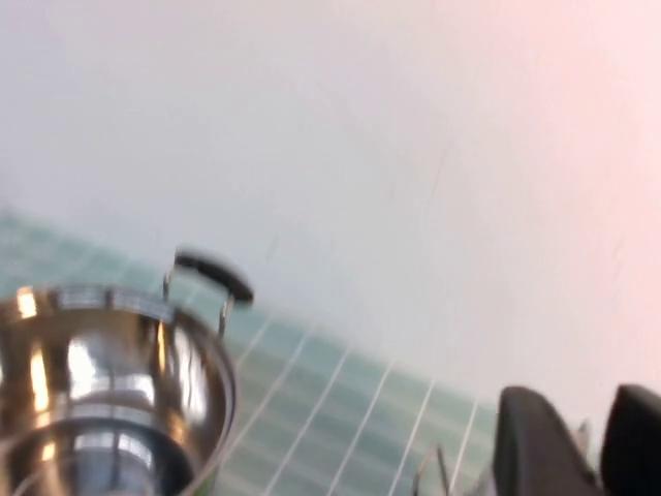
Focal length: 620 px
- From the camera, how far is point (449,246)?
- 58.6 centimetres
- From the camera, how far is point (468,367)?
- 64.9 centimetres
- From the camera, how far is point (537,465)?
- 8.7 centimetres
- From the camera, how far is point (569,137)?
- 49.1 centimetres
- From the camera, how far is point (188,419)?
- 52.9 centimetres
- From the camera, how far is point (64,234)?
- 74.8 centimetres
